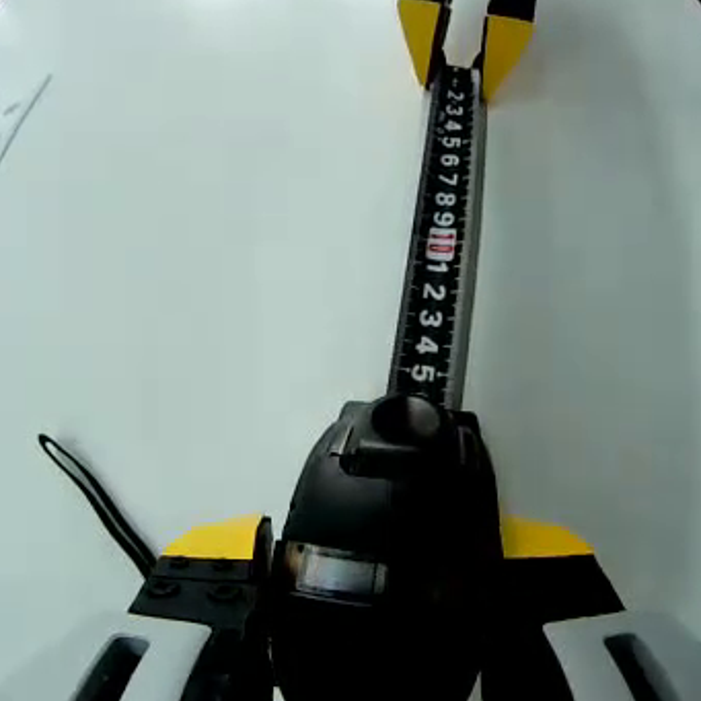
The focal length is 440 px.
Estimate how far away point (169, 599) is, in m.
0.06
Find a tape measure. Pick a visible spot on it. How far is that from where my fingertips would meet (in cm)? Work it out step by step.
Where the fingertips would meet: at (410, 509), depth: about 11.6 cm
Tape measure: at (428, 366), depth: about 15.6 cm
Ahead = object depth - fingertip depth = 15.6 - 11.6 = 4.0 cm
Right of the fingertips: about 0.8 cm
Down from the fingertips: about -3.6 cm
Total distance = sqrt(ahead^2 + right^2 + down^2) = sqrt(4.0^2 + 0.8^2 + (-3.6)^2) = 5.4 cm
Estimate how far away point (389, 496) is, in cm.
8.7
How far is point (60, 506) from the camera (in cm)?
16.1
